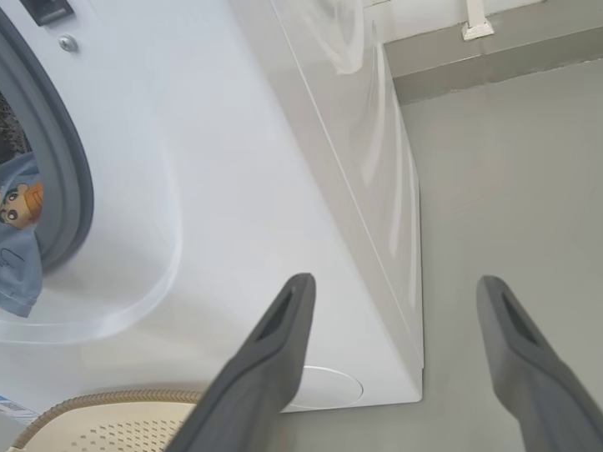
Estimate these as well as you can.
Who's closer to the camera, the white railing seen at (x=474, y=27) or the washing machine seen at (x=226, y=128)?
A) the washing machine
B) the white railing
A

The point at (x=200, y=191) or the point at (x=590, y=345): which one is nearer the camera?
A) the point at (x=590, y=345)
B) the point at (x=200, y=191)
B

The point at (x=200, y=191) is how far from the white railing seen at (x=474, y=27)?
A) 1.125 m
B) 0.786 m
B

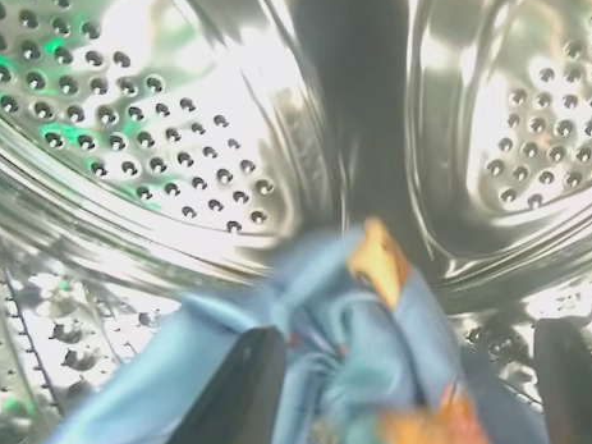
Who's closer to the camera, the point at (x=313, y=9) or the point at (x=535, y=293)?
A) the point at (x=313, y=9)
B) the point at (x=535, y=293)
A

The point at (x=564, y=18) or the point at (x=547, y=283): which one is nearer the camera?
A) the point at (x=564, y=18)
B) the point at (x=547, y=283)
A

The point at (x=113, y=316) is how far from the point at (x=547, y=283)?
A) 0.160 m
B) 0.245 m
C) 0.376 m
B

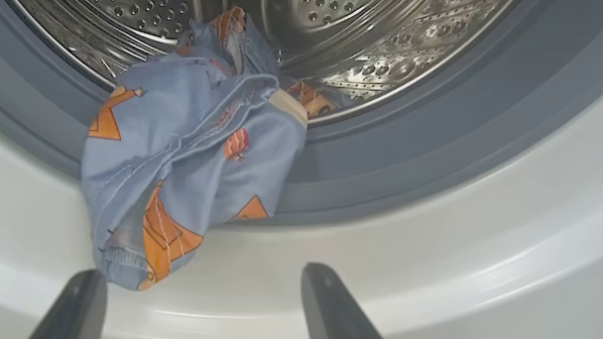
Who's closer to the camera, the point at (x=96, y=170) or the point at (x=553, y=1)?
A) the point at (x=96, y=170)
B) the point at (x=553, y=1)
A

The point at (x=304, y=159) or the point at (x=105, y=113): which one is nearer the camera?
A) the point at (x=304, y=159)
B) the point at (x=105, y=113)
B

The point at (x=483, y=267) is how far from the point at (x=553, y=1)?
A) 0.138 m
B) 0.094 m
C) 0.202 m
A

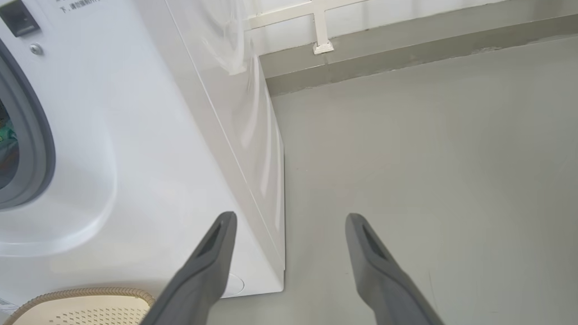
Who's closer to the camera, the grey rubber gasket seen at (x=37, y=141) or the washing machine seen at (x=148, y=114)?
A) the grey rubber gasket
B) the washing machine
B

The point at (x=564, y=115) or the point at (x=447, y=288): which one is nearer the camera?
A) the point at (x=447, y=288)
B) the point at (x=564, y=115)
A

The point at (x=564, y=115) is how far from the grey rubber gasket seen at (x=37, y=141)?
A) 1.779 m
B) 3.640 m
C) 0.869 m
C

